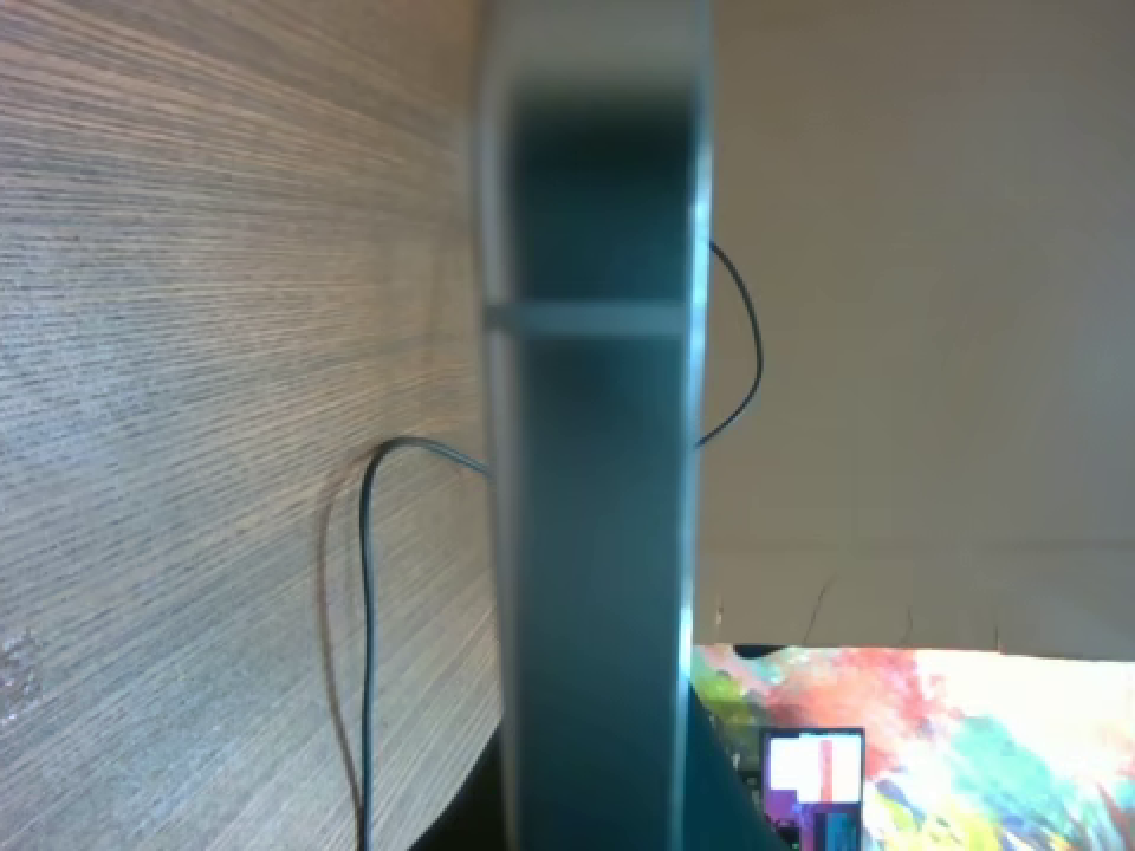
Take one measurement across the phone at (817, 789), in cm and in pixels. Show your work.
True span ≈ 30.4 cm
Edges: (762, 789), (861, 789)
Apparent span = 861 - 762 = 99 px
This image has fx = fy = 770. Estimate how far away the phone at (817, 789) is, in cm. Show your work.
Distance = focal length * true span / apparent span = 770 * 30.4 / 99 = 236.4 cm
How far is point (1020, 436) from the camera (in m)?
0.804
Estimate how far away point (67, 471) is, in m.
0.180
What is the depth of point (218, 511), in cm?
23.1
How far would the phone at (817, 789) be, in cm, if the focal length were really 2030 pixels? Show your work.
Distance = focal length * true span / apparent span = 2030 * 30.4 / 99 = 623.4 cm
